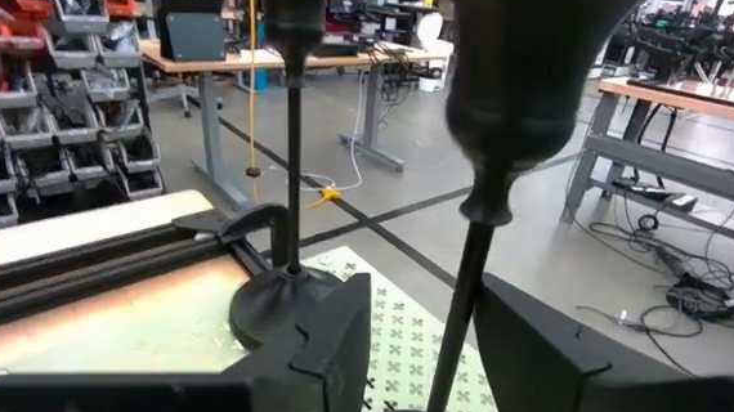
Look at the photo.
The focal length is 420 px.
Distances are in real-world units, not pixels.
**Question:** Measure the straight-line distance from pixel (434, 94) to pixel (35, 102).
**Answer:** 13.5 feet

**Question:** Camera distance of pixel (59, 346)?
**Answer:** 1.2 feet

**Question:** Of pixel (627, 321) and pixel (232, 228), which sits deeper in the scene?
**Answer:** pixel (627, 321)

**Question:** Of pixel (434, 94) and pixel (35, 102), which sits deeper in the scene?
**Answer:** pixel (434, 94)

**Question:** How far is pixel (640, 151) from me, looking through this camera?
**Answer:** 6.8 feet

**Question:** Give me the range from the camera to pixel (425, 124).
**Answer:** 13.0 feet

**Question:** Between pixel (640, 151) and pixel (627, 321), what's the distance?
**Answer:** 2.9 feet

